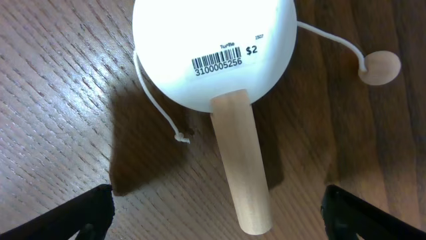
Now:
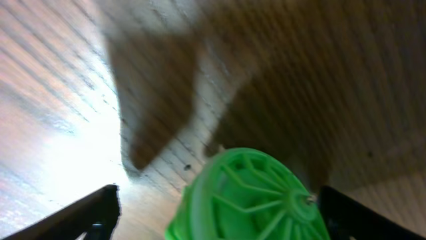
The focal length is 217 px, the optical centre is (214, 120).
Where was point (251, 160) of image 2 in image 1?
out of view
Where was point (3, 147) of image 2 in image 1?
out of view
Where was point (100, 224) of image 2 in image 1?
on the gripper
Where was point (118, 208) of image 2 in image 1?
on the gripper
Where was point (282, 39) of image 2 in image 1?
out of view
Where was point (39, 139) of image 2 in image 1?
out of view
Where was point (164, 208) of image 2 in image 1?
out of view
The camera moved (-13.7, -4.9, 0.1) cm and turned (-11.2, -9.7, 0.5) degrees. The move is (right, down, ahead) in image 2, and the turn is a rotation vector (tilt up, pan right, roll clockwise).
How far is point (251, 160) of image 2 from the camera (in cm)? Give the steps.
Match in image 1: out of view, so can't triangulate
Depth ~ 7.8 cm
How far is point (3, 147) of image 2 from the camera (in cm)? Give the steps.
Match in image 1: out of view, so can't triangulate
Depth ~ 9.8 cm
